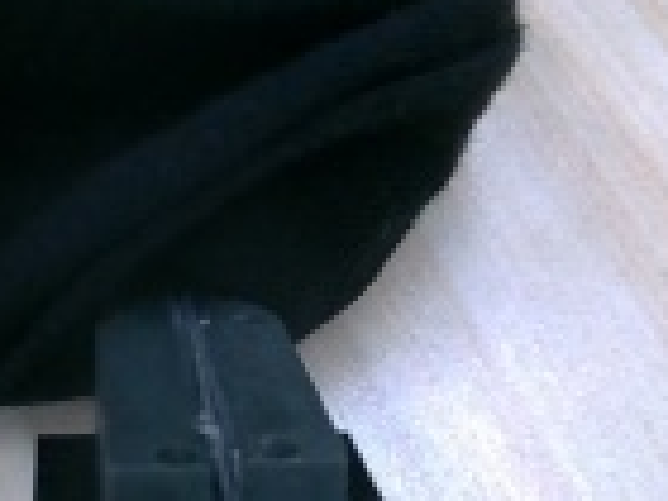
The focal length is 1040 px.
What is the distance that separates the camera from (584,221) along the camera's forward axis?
132 mm

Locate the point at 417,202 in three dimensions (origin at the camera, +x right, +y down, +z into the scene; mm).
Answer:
(7, -4, 103)

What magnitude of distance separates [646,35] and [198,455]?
99 millimetres

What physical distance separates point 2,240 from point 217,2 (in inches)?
1.11

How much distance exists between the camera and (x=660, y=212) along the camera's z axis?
0.13m

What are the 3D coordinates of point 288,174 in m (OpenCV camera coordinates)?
(-0.004, -0.007, 0.094)

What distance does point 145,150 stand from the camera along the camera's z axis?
87 millimetres

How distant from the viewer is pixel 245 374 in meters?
0.08

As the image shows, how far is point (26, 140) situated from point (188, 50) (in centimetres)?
1.8

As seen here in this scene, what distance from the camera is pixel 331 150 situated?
95 millimetres

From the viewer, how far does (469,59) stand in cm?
9.9

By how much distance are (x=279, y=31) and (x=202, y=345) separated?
28mm

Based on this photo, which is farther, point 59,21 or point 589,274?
point 589,274

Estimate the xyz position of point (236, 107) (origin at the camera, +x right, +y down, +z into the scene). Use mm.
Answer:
(-8, -12, 88)

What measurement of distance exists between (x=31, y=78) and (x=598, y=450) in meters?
0.07

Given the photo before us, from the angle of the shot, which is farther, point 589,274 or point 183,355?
point 589,274

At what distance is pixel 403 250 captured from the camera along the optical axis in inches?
5.02

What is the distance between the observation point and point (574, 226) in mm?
132

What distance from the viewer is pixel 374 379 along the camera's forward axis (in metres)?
0.12
